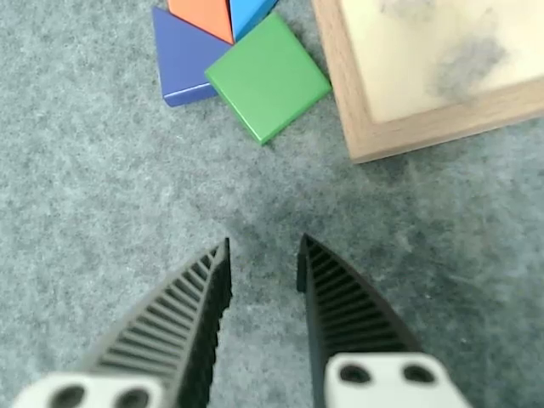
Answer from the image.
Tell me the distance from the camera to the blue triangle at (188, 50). 16.0 cm
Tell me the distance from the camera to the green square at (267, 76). 14.3 cm
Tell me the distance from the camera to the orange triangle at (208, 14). 16.1 cm
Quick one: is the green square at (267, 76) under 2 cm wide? No
